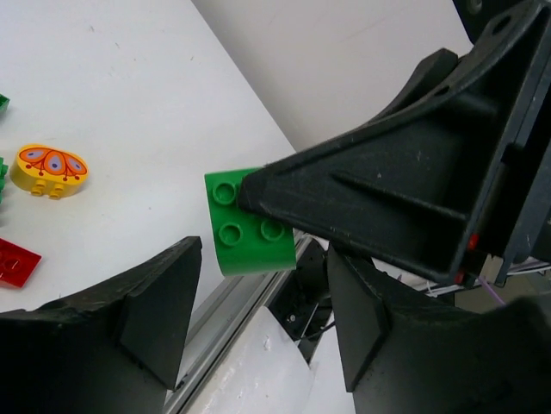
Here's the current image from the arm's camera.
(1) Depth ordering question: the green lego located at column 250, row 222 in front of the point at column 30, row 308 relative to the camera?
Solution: Yes
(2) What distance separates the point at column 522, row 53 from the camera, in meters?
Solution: 0.114 meters
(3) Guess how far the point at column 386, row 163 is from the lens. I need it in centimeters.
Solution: 12.3 centimeters
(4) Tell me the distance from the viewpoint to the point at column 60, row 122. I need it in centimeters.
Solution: 39.2 centimeters
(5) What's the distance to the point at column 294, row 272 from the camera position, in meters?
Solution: 0.561 meters
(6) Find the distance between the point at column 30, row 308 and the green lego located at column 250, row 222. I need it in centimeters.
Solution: 28.1 centimeters
